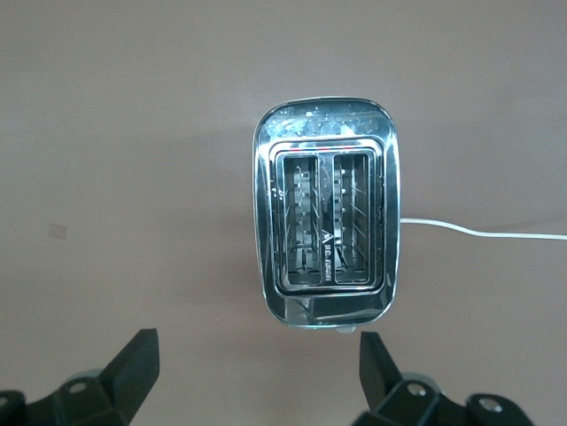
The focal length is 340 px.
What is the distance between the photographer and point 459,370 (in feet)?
1.902

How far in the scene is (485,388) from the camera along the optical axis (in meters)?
0.582

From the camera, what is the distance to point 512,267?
0.549m

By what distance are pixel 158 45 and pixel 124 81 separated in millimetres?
75

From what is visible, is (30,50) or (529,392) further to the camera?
(529,392)

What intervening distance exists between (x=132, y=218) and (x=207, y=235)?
0.126m

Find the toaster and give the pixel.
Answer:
[325, 223]

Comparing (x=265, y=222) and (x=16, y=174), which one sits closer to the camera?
(x=265, y=222)

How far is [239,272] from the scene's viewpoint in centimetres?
56.5

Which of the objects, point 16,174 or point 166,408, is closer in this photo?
point 16,174

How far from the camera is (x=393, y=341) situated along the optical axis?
57.5 cm

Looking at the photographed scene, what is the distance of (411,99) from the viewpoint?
20.29 inches

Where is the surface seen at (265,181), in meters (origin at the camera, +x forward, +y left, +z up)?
(0.361, 0.022, 0.034)

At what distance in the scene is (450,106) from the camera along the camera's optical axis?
51.5cm

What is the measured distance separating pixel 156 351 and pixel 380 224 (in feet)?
0.900

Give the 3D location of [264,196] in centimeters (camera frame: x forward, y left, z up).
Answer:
(36.5, 2.3, 1.9)

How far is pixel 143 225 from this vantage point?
0.557 m

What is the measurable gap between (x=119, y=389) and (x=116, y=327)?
544 mm
